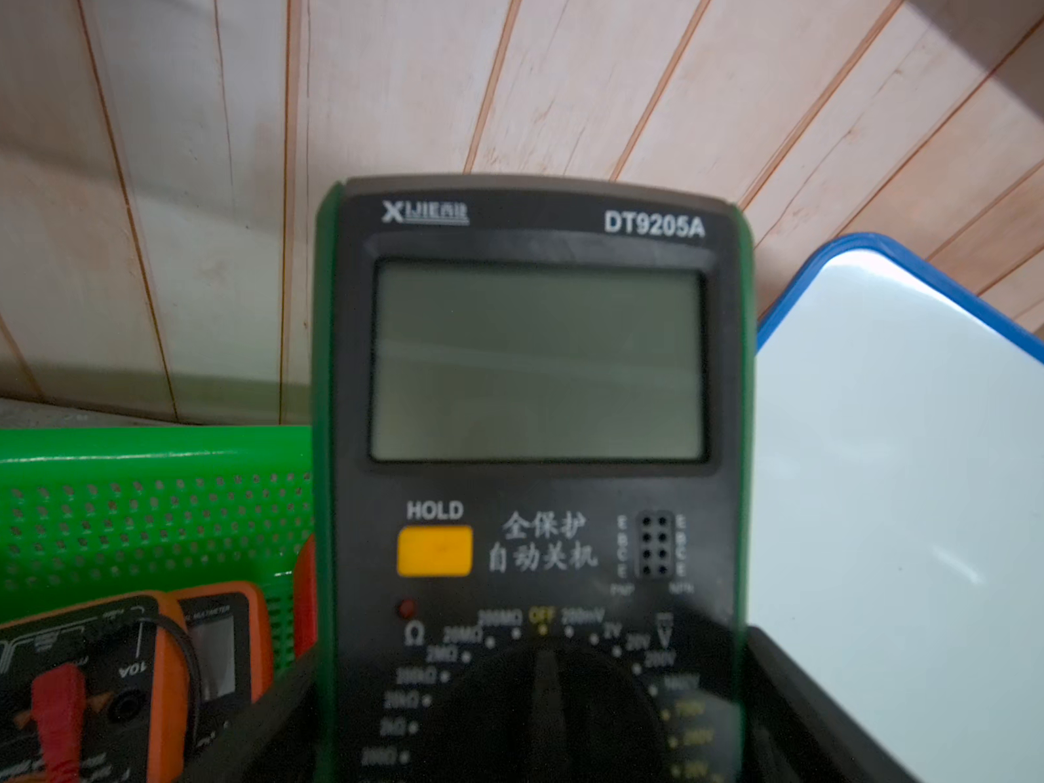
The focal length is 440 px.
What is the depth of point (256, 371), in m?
0.274
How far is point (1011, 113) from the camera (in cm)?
20.7
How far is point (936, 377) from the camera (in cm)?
16.9
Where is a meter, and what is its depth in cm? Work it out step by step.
Location: (531, 419)
Opposite edges: (316, 479), (747, 479)
Apparent span = 747 - 316 = 431 px
Real span: about 6.9 cm
Distance = focal length * real span / apparent span = 440 * 6.9 / 431 = 7.0 cm
